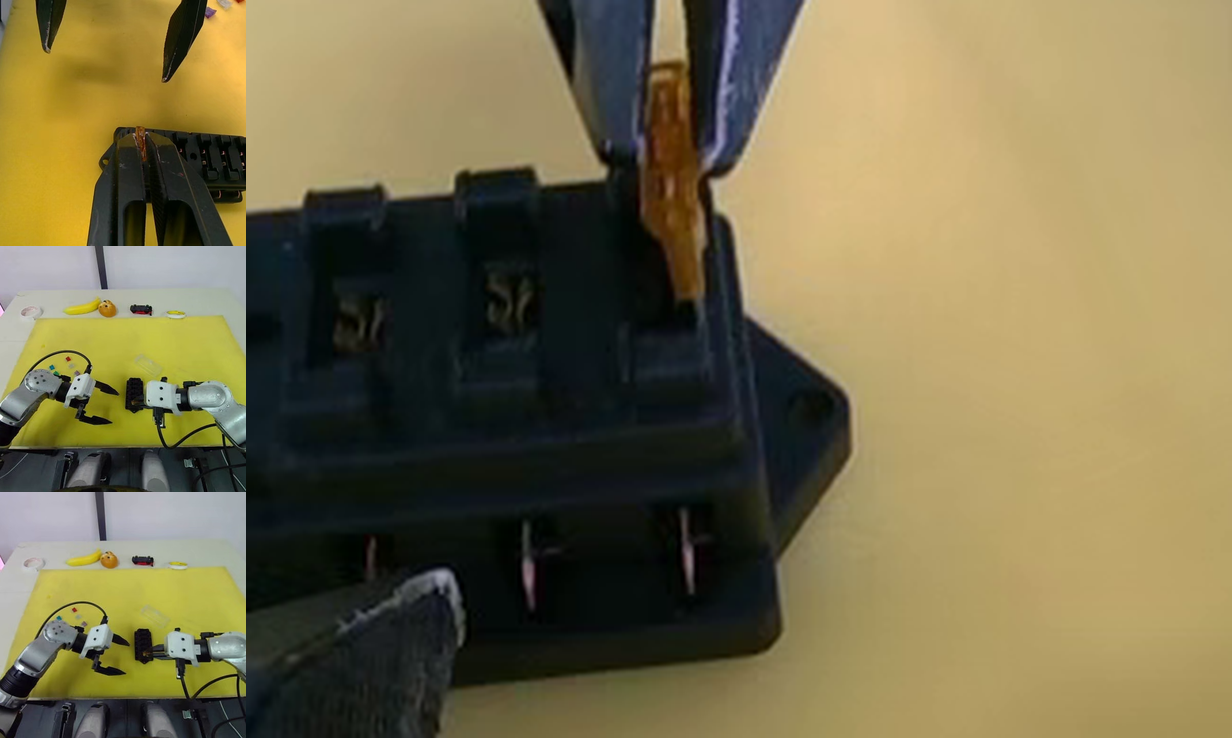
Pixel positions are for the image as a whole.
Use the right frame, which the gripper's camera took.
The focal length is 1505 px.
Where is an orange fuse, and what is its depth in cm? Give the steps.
Pixel: (664, 187)
Edge pixels: (672, 58), (672, 293)
Span in pixels = 293 - 58 = 235 px
True span ~ 2.0 cm
Depth = focal length * true span / span in pixels = 1505 * 2.0 / 235 = 12.8 cm
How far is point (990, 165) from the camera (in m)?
0.19
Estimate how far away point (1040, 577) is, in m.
0.15
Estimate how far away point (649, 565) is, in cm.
13.7
